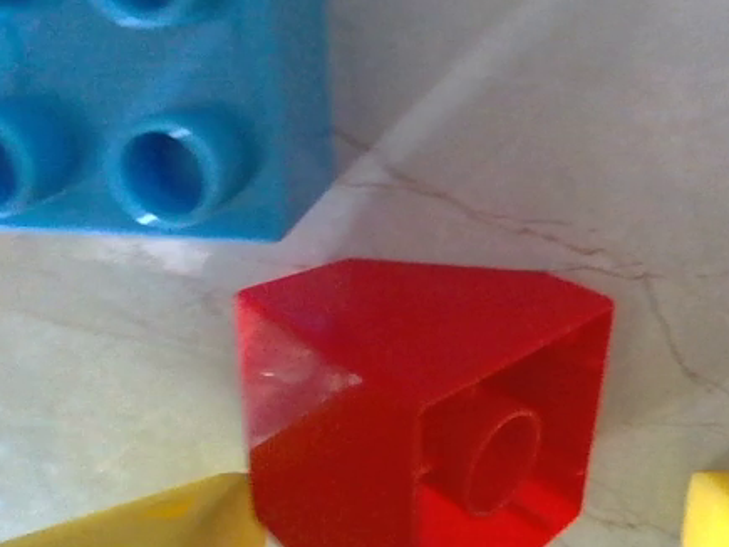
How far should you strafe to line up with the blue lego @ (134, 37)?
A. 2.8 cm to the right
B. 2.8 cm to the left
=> B.
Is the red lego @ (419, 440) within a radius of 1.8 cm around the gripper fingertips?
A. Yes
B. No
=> B.
